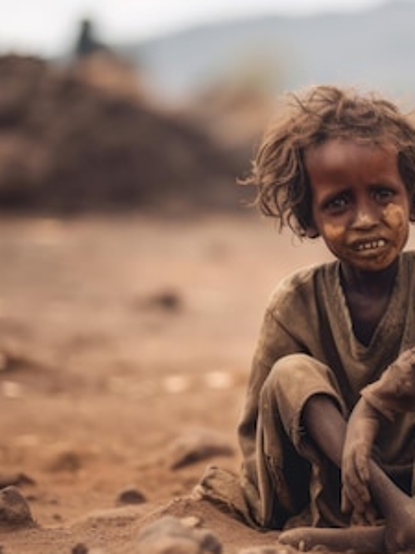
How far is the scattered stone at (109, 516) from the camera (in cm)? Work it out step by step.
Edges: (73, 521), (147, 512)
Real size ≈ 21.2 cm
Size in pixels = sqrt((147 - 73)^2 + (521 - 512)^2) = 75 px
Focal length ≈ 1200 px
Depth = focal length * real size / size in pixels = 1200 * 21.2 / 75 = 339.2 cm
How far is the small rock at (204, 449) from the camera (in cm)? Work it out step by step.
Edges: (166, 464), (233, 447)
Real size ≈ 26.6 cm
Size in pixels = sqrt((233 - 166)^2 + (464 - 447)^2) = 69 px
Depth = focal length * real size / size in pixels = 1200 * 26.6 / 69 = 462.6 cm
